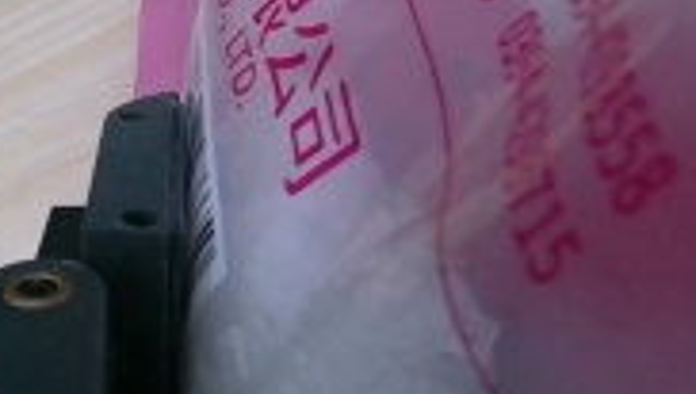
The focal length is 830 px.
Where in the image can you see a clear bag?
(575,185)

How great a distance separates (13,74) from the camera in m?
0.185

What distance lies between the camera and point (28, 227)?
0.532 feet

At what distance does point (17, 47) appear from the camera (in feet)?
0.620

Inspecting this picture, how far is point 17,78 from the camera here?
0.184 m
